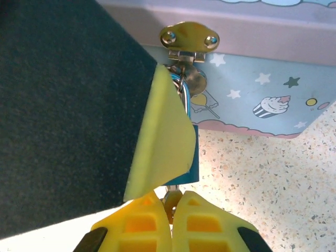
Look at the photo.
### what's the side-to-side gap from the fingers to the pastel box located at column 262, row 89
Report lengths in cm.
right 4.9 cm

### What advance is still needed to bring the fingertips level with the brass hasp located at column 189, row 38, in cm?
2.4 cm

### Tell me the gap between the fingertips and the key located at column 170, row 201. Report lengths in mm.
13 mm

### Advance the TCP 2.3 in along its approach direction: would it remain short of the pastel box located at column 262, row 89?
no

